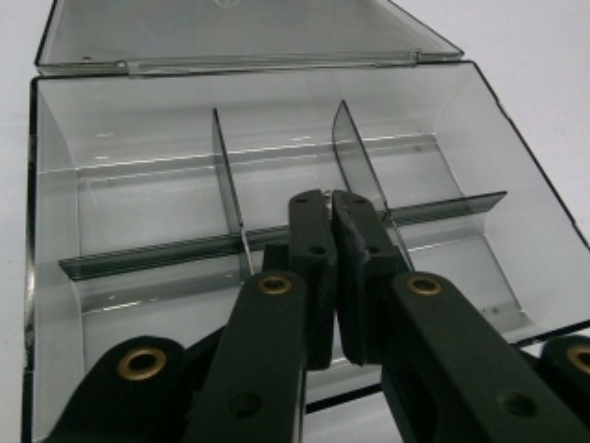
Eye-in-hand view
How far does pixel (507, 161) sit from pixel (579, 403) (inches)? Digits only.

5.4

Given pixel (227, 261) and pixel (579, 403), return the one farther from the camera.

pixel (227, 261)

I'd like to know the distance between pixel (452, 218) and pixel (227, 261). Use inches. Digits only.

4.2

